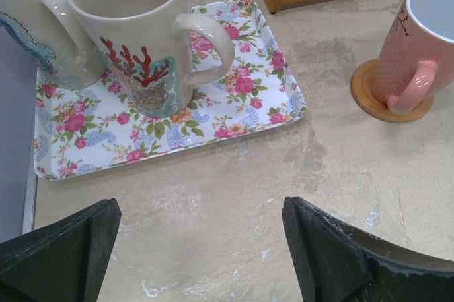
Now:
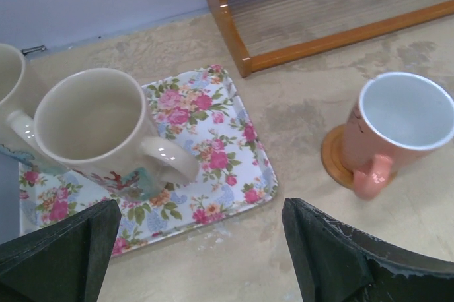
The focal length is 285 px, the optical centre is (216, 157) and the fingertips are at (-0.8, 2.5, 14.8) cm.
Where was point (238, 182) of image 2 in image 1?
[264, 106]
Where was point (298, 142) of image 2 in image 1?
[327, 74]
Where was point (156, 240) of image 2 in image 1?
[175, 151]
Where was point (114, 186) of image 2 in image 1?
[141, 78]
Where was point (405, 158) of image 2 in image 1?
[452, 63]
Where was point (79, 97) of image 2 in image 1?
out of view
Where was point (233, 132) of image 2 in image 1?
[260, 61]
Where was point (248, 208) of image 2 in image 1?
[274, 126]
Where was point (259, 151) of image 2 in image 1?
[287, 76]
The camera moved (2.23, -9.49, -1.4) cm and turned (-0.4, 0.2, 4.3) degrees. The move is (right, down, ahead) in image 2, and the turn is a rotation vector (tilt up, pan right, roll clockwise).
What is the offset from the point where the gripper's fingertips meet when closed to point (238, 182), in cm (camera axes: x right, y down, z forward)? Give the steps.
Same point in image 1: (264, 106)
Lens distortion: small
Without the rotation = (264, 106) rotated by (0.4, -0.2, -4.3) degrees = (259, 101)
Disparity in y = 101 - 182 = -81 px
Pixels from centre = 101 - 157 = -56 px
Depth = (focal length * move down - pixels from centre * move ahead) / disparity = (285 * (-9.49) - (-56) * (-1.4)) / (-81) = (-2704.65 - 78.4) / (-81) = -2783.05 / (-81) = 34.4 cm
Right of the camera = (x - centre x) * depth / focal length = (238 - 216) * 34.4 / 285 = 2.7 cm
Down from the camera = (y - centre y) * depth / focal length = (182 - 157) * 34.4 / 285 = 3.0 cm
From the fingertips = (right, down, depth) - fingertips = (2.7, 3.0, 34.4) - (-0.8, 2.5, 14.8) = (3.5, 0.5, 19.6) cm
If I closed now, would that point be between the fingertips? no
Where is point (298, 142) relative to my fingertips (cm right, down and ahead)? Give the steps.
Same point in image 1: (327, 74)
Lens distortion: small
Without the rotation = (327, 74) rotated by (0.4, -0.2, -4.3) degrees = (319, 64)
Disparity in y = 64 - 142 = -78 px
Pixels from centre = 64 - 157 = -93 px
Depth = (focal length * move down - pixels from centre * move ahead) / disparity = (285 * (-9.49) - (-93) * (-1.4)) / (-78) = (-2704.65 - 130.2) / (-78) = -2834.85 / (-78) = 36.3 cm
Right of the camera = (x - centre x) * depth / focal length = (298 - 216) * 36.3 / 285 = 10.4 cm
Down from the camera = (y - centre y) * depth / focal length = (142 - 157) * 36.3 / 285 = -1.9 cm
From the fingertips = (right, down, depth) - fingertips = (10.4, -1.9, 36.3) - (-0.8, 2.5, 14.8) = (11.2, -4.4, 21.5) cm
If I closed now, would that point be between the fingertips? no
